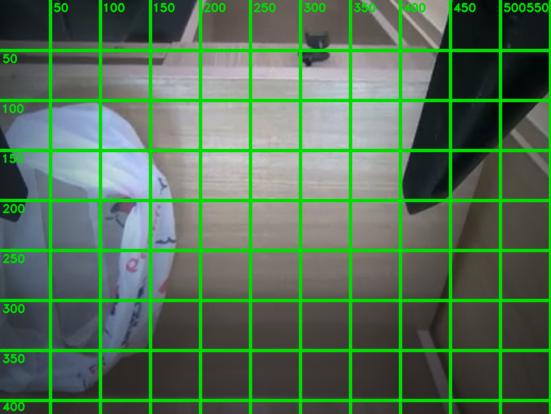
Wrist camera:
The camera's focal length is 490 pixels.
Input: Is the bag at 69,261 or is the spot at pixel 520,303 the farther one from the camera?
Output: bag at 69,261
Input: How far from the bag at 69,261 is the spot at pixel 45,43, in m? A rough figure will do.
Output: 0.24
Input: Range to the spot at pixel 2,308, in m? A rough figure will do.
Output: 0.53
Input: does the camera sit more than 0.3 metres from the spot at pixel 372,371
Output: Yes.
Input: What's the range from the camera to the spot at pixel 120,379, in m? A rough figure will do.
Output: 0.68
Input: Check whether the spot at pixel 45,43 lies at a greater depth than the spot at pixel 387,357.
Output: No.
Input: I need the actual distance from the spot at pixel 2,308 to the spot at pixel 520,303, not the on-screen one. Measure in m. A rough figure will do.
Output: 0.53
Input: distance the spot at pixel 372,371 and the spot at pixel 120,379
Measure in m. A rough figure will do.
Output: 0.34
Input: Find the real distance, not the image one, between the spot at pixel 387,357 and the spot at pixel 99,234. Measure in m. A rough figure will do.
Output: 0.40
